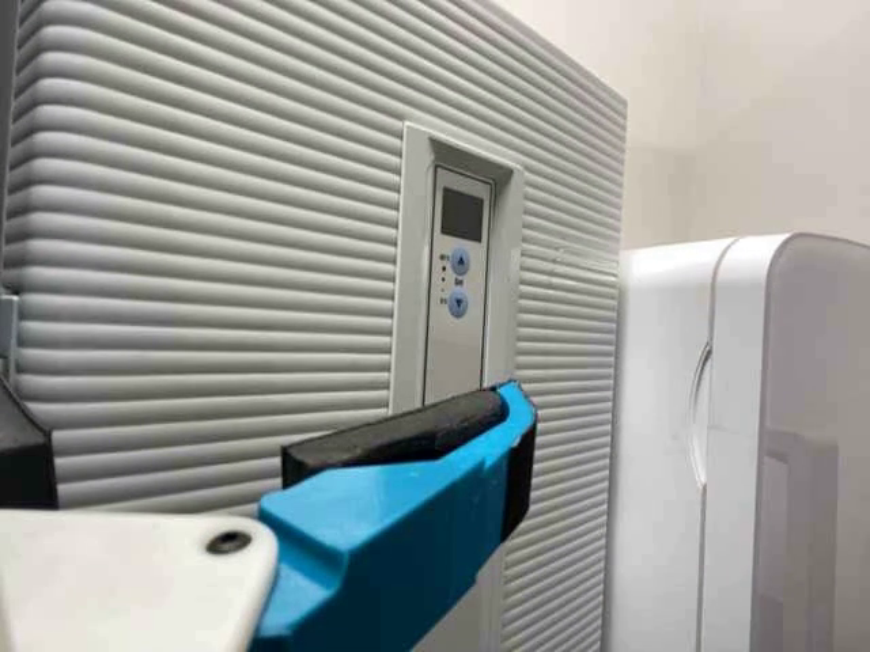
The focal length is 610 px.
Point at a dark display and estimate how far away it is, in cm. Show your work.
Location: (460, 209)
Endpoints: (460, 237), (463, 194)
Apparent size = √((463 − 460)² + (237 − 194)²) = 43 px
True size ≈ 1.8 cm
Depth = focal length × true size / apparent size = 610 × 1.8 / 43 = 25.5 cm
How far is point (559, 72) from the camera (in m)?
0.30
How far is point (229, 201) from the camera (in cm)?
18.6
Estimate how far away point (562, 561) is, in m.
0.32
